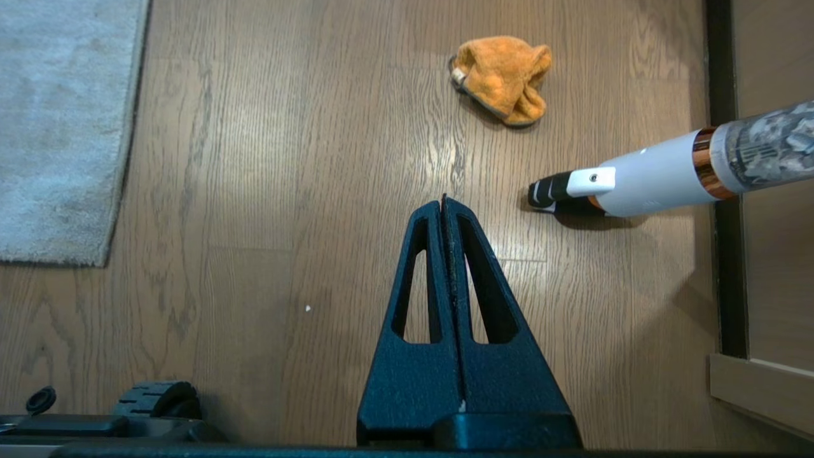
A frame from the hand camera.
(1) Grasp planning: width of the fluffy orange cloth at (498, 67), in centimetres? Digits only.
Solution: 13.4
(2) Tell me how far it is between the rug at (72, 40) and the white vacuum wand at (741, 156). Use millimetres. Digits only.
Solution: 933
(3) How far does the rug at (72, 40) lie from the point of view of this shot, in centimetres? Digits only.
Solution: 65.7
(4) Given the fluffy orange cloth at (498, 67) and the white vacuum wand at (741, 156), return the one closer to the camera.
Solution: white vacuum wand
